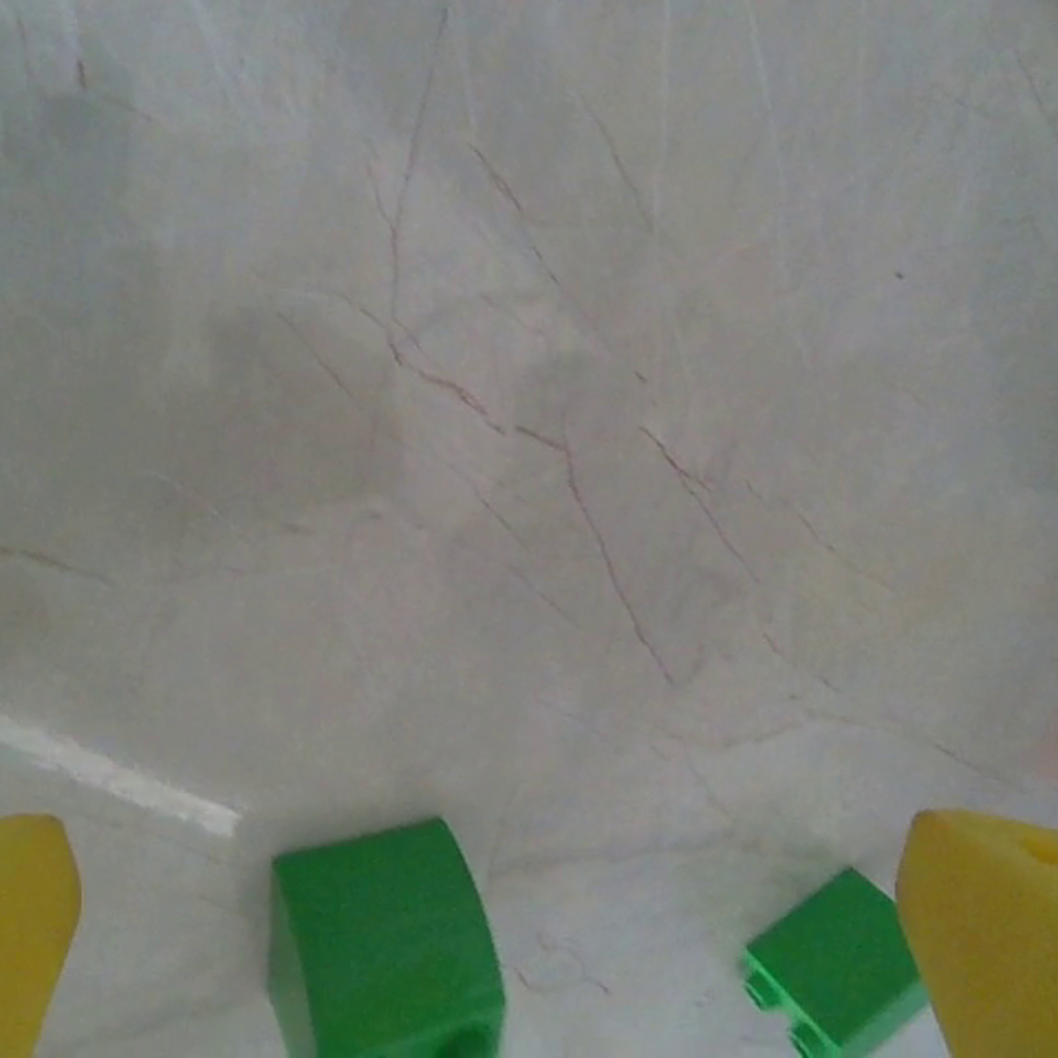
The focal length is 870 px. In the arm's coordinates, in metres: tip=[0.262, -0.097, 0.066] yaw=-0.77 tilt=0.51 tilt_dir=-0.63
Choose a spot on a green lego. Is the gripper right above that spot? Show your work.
Green lego: pixel (386, 937)
Going straight down, the gripper lands at: (324, 655)
Gap right in the image ≈ 0.001 m
Gap up in the image ≈ -0.044 m
Image right, in the arm's axes = (cos(yaw), sin(yaw)) = (cos(-0.77), sin(-0.77)) = (0.718, -0.696)
Image up, in the arm's axes = (-sin(yaw), cos(yaw)) = (0.696, 0.718)
Move = gap right × image right + gap up × image up = 0.001 × (0.718, -0.696) + (-0.044) × (0.696, 0.718) = (-0.030, -0.032) m
New position = tip + move = (0.262, -0.097) + (-0.030, -0.032) = (0.232, -0.129) m
Distance to move = √((-0.030)² + (-0.032)²) = 0.044 m
Lined up (within 0.02 m)? 0.044 ≥ 0.02, so no
